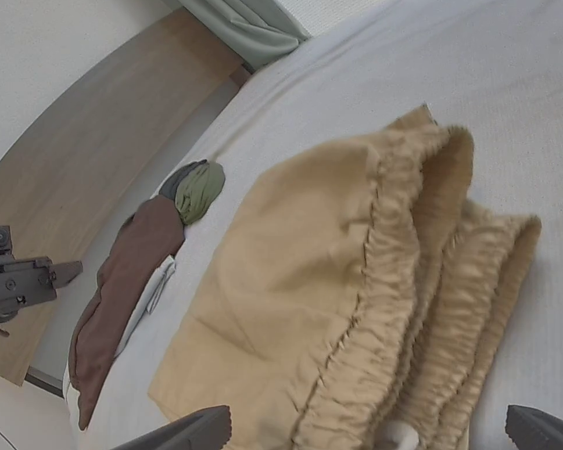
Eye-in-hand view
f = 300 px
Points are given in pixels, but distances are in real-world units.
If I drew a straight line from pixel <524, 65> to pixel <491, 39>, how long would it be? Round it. Around 0.09m
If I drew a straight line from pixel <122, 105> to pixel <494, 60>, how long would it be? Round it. Around 1.16m
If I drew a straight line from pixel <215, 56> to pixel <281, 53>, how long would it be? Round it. Around 0.31m
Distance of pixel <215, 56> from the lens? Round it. Around 1.30m
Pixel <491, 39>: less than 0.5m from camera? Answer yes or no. Yes
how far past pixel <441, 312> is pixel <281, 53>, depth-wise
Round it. Around 1.10m
